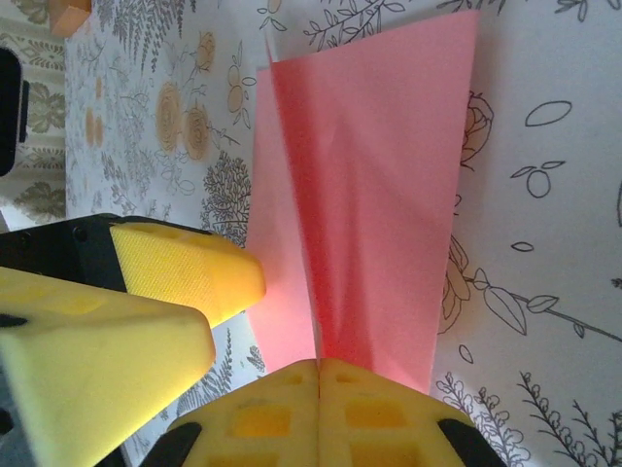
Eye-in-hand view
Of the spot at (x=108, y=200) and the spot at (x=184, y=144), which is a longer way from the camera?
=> The spot at (x=108, y=200)
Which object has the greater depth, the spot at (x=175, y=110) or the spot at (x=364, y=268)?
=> The spot at (x=175, y=110)
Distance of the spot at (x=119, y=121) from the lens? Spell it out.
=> Thirty centimetres
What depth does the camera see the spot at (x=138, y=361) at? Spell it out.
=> Eight centimetres
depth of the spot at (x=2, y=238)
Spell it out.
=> Twelve centimetres
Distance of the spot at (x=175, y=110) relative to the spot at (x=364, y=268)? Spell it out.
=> Sixteen centimetres
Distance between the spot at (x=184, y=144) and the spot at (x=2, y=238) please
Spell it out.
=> Ten centimetres
